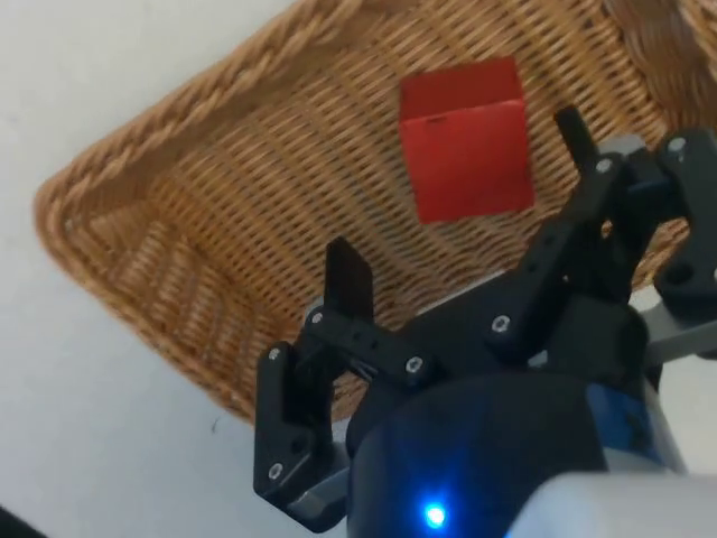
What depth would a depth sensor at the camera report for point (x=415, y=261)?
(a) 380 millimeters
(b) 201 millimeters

a

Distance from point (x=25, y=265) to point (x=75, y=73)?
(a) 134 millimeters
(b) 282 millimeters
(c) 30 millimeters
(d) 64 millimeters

a

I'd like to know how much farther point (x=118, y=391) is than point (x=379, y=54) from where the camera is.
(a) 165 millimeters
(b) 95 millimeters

a

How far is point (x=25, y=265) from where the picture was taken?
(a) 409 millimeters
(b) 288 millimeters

a

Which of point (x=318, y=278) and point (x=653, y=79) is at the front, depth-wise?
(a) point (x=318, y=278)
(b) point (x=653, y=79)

b

